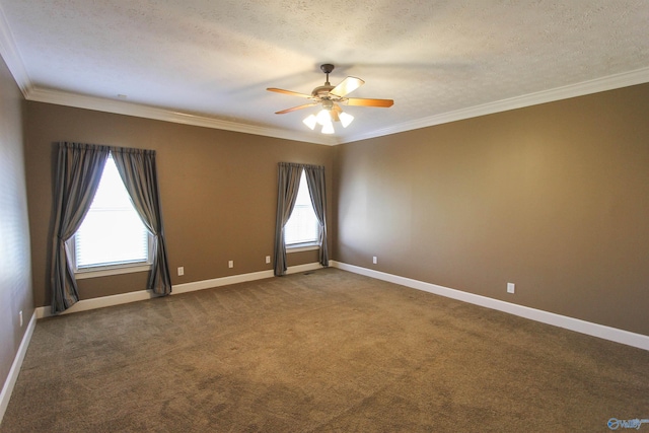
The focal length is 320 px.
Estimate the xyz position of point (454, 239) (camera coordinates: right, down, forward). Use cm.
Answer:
(191, 34, 466)

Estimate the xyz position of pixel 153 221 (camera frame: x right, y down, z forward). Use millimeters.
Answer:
(-2426, 72, 4516)

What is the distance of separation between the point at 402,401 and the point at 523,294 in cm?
256

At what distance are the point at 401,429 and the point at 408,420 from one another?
0.11 metres

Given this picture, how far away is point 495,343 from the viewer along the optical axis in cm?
325

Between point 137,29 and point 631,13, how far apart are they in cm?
343

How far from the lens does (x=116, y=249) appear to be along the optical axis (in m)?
4.36

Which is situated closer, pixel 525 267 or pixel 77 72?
pixel 77 72

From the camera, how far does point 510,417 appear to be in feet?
7.12

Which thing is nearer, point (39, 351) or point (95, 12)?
point (95, 12)

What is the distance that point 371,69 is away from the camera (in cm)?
302

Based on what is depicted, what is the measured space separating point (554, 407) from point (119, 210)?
511 centimetres

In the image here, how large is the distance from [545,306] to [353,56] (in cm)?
359

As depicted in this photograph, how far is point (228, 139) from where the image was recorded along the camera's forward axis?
524cm

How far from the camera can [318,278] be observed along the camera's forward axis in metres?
5.76

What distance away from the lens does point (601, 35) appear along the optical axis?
2383 mm

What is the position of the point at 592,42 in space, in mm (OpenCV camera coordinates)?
(2087, -1357, 2475)

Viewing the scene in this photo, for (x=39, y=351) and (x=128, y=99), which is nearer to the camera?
(x=39, y=351)

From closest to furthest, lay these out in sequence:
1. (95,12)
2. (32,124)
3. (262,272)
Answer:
(95,12)
(32,124)
(262,272)

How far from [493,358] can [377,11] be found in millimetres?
3054

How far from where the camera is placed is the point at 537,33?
237 centimetres

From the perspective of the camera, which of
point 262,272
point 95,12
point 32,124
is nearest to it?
point 95,12

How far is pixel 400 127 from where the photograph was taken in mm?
5258
